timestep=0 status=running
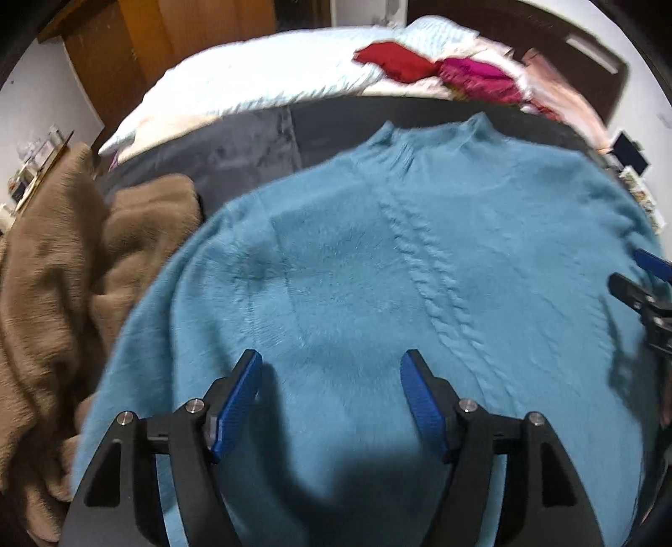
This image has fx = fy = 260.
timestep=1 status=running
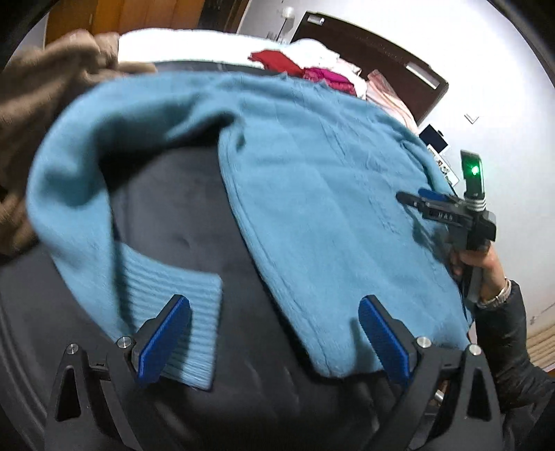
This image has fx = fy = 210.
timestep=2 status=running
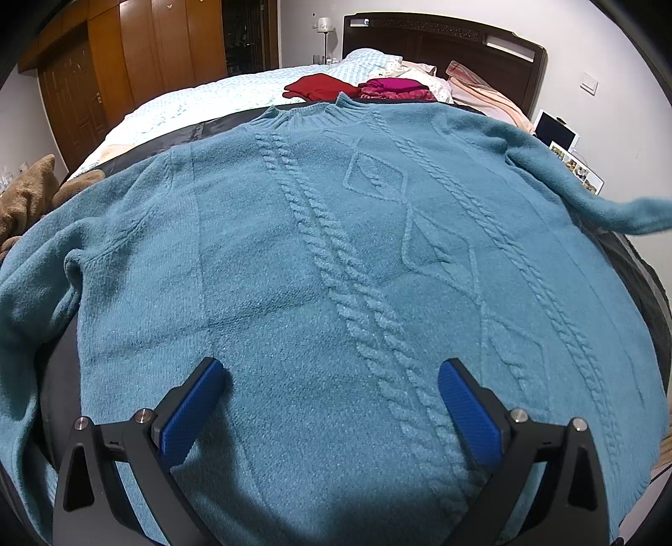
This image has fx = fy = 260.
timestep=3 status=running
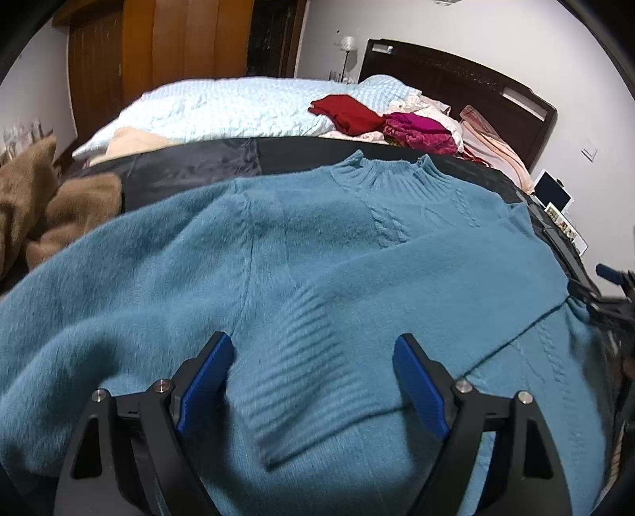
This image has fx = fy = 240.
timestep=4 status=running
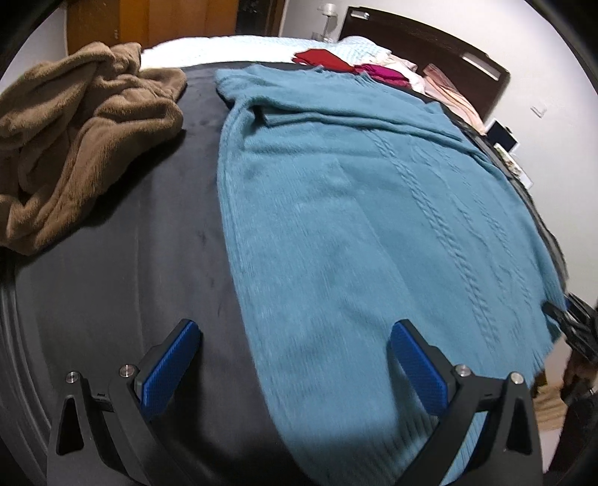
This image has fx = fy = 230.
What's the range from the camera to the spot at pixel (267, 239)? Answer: Around 14.3 cm
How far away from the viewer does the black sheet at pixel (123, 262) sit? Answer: Around 12.5 cm
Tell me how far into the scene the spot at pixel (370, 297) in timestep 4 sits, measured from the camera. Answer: Around 13.4 cm
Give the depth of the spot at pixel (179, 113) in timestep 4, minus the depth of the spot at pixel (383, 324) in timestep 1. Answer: 9.3 cm
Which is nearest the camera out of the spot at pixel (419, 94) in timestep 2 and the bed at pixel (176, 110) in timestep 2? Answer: The spot at pixel (419, 94) in timestep 2
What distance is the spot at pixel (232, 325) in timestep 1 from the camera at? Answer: Around 11.9 cm
